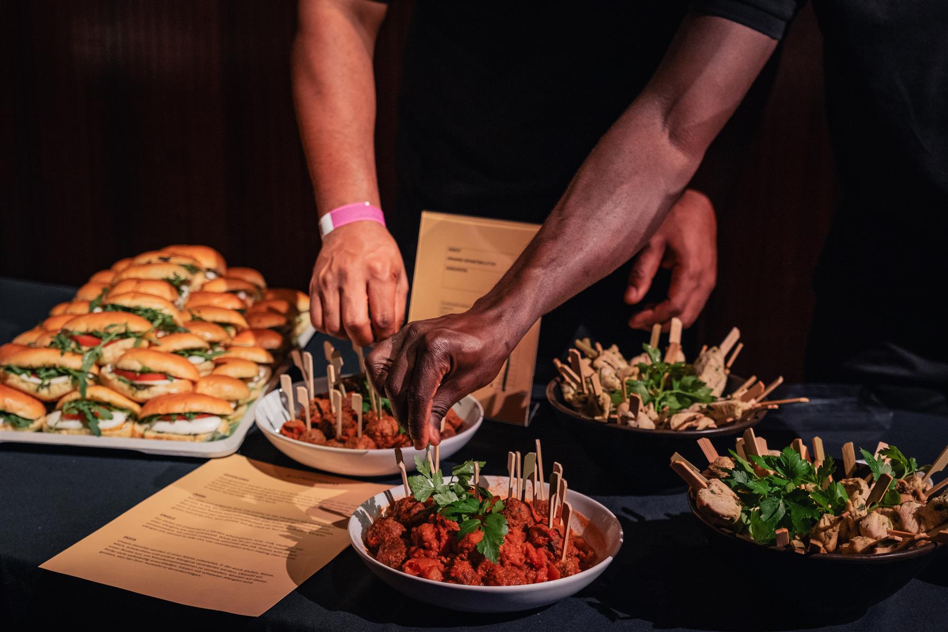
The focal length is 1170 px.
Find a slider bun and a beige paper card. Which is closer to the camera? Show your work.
Slider bun: pixel (179, 437), depth ≈ 116.4 cm
Beige paper card: pixel (222, 537), depth ≈ 94.9 cm
Compare the depths: 94.9 < 116.4
Answer: beige paper card
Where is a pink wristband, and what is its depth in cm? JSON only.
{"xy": [350, 216], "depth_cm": 122.6}
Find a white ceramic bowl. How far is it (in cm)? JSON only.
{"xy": [493, 594], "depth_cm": 80.2}
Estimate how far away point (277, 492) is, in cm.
103.6
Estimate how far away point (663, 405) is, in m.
1.05
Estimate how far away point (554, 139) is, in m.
1.32
